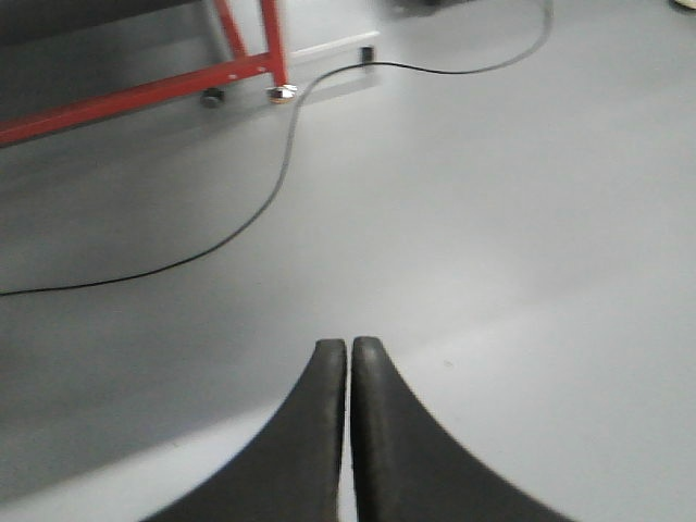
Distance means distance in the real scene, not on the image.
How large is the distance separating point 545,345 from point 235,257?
730 mm

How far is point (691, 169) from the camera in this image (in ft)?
4.555

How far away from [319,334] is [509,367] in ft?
1.325

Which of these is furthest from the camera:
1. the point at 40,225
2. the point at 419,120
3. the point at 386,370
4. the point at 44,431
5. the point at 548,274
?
the point at 419,120

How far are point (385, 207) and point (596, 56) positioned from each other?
86.8 centimetres

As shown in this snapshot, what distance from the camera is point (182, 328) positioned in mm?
1192

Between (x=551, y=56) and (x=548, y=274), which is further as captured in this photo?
(x=551, y=56)

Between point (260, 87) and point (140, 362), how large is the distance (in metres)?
0.901

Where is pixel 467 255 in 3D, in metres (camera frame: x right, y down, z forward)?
(0.284, 0.027, 1.277)

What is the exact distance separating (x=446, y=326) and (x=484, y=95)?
0.767 metres

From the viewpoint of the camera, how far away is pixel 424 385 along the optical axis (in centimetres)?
110.3

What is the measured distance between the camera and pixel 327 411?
0.098 metres

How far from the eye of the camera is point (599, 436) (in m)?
1.034

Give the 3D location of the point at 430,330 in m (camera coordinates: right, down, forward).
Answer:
(0.180, 0.189, 1.172)

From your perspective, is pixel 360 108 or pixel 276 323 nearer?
pixel 276 323

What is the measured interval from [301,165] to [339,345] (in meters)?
1.360

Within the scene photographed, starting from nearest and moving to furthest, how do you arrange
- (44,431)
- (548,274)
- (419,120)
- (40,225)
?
(44,431)
(548,274)
(40,225)
(419,120)

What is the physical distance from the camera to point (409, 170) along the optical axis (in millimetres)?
1435

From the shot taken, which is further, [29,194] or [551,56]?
[551,56]

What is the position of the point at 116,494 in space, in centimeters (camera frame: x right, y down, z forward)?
(-43.0, 46.9, 101.2)

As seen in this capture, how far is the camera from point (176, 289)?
1.250 meters

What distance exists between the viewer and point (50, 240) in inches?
52.81

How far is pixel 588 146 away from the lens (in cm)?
144.9
